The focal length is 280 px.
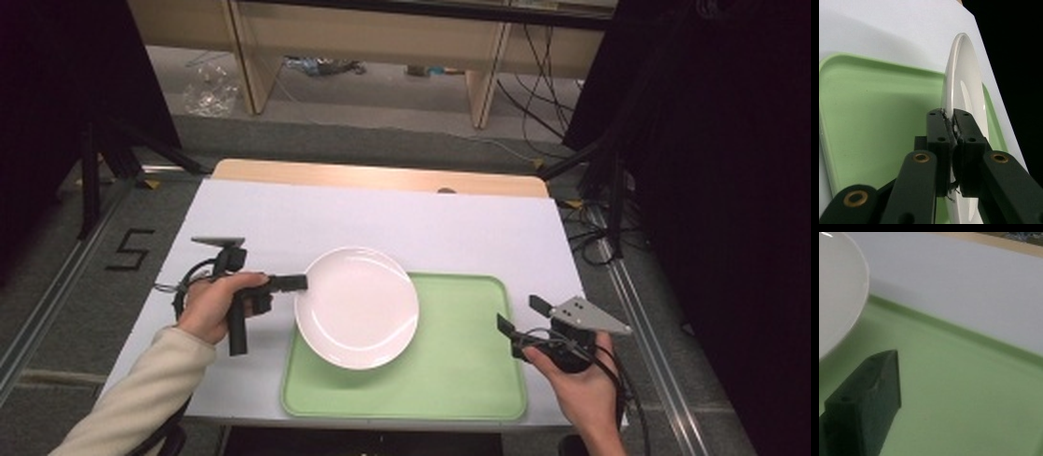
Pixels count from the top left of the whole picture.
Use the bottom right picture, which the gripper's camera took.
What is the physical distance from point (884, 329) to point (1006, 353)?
0.134m

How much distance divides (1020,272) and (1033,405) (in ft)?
0.743

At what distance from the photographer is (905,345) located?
0.942 feet

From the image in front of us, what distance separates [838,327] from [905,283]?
0.506 ft

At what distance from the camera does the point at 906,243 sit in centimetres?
47.4

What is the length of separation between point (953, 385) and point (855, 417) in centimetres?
18.0

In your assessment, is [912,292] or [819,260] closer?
[819,260]

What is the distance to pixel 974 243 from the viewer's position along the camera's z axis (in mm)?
459

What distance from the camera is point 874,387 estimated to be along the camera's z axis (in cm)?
7.7

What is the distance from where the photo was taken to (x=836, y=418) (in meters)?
0.071

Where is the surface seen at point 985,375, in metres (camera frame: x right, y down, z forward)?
(0.050, 0.029, 0.249)

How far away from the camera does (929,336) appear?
0.294 metres

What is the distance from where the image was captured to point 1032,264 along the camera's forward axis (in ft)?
1.299

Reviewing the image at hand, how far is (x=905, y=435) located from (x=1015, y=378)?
108mm

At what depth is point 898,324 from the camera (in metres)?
0.313

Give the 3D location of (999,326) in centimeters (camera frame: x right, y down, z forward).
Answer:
(7.5, -1.9, 29.8)

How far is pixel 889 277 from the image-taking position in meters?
0.393

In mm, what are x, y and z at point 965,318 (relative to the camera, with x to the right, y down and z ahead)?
(41, -30, 314)

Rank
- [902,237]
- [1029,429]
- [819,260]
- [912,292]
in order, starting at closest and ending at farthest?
[1029,429] < [819,260] < [912,292] < [902,237]

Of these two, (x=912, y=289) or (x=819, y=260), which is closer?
(x=819, y=260)

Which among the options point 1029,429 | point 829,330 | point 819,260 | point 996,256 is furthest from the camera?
point 996,256

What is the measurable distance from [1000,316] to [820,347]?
188 millimetres

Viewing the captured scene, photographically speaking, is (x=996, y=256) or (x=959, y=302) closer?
(x=959, y=302)
